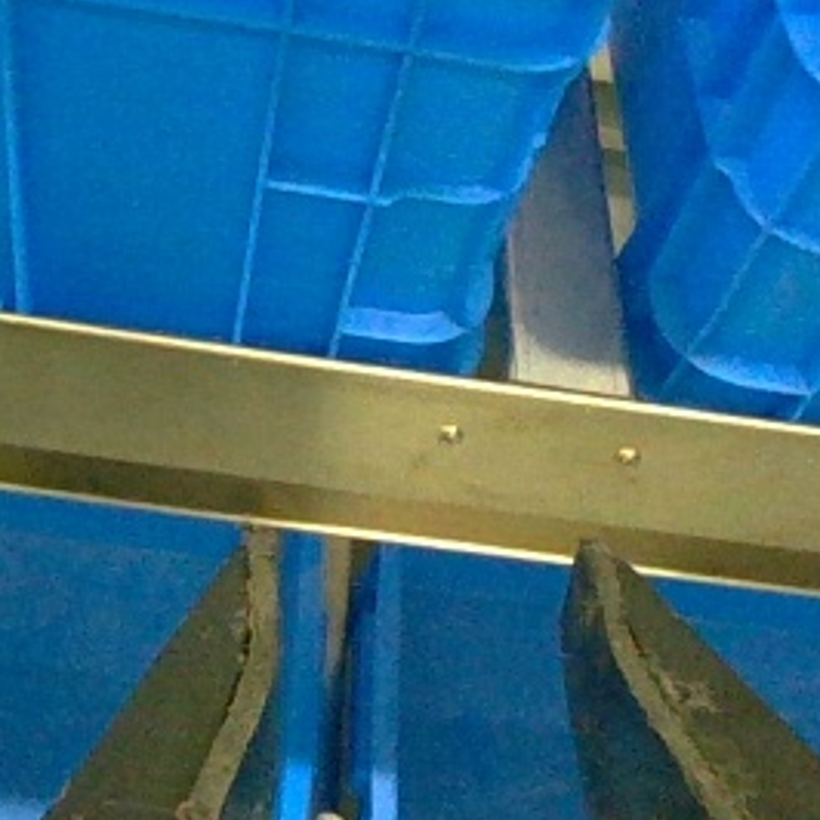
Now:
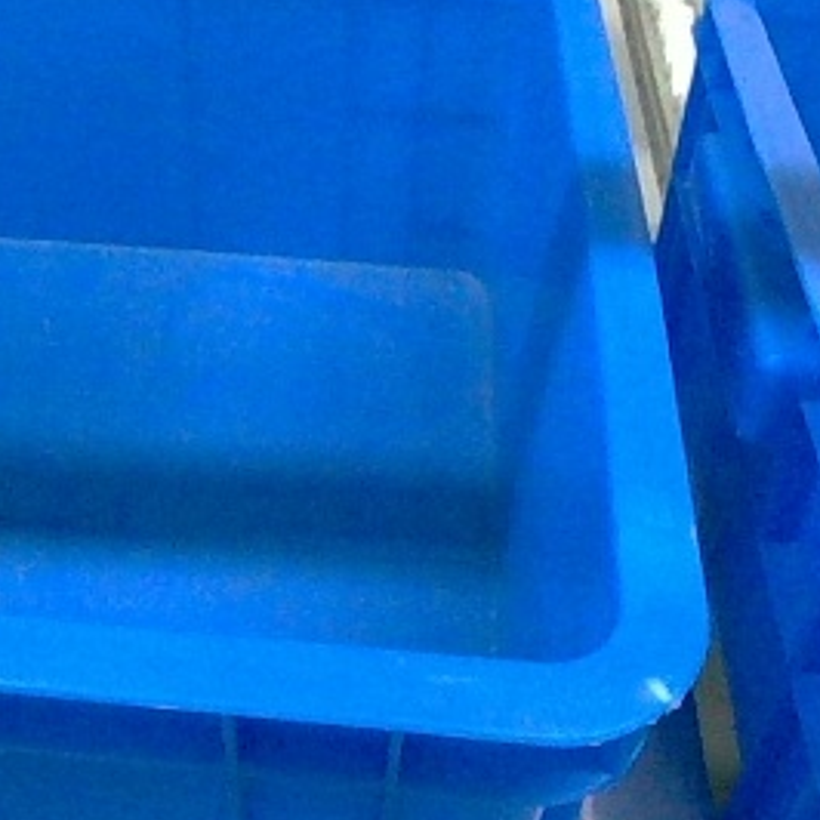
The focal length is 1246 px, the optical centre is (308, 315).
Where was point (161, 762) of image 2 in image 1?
[225, 21]
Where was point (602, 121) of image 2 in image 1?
out of view
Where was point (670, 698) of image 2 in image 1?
out of view
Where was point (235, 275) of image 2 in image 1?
out of view
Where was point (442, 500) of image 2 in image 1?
hidden
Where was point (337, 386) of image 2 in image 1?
out of view
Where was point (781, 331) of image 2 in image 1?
out of view
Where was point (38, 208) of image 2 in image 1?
out of view
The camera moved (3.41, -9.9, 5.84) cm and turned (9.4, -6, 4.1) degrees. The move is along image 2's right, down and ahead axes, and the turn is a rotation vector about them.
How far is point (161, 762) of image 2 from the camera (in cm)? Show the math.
Match in image 1: (225, 21)
Lens distortion: small
Corrected for the turn = (225, 21) rotated by (-9.4, 6, -4.1) degrees = (343, 233)
Shift in y = 233 − 762 = -529 px
Pixels from centre = 233 − 315 = -82 px
Depth = (focal length × move down − pixels from centre × move ahead) ÷ shift = (1246 × (-9.9) − (-82) × 5.84) ÷ (-529) = (-12335.4 − (-478.88)) ÷ (-529) = -11856.52 ÷ (-529) = 22.4 cm
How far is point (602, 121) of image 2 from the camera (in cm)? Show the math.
Match in image 1: out of view, so can't triangulate
Estimated depth ≈ 34.7 cm
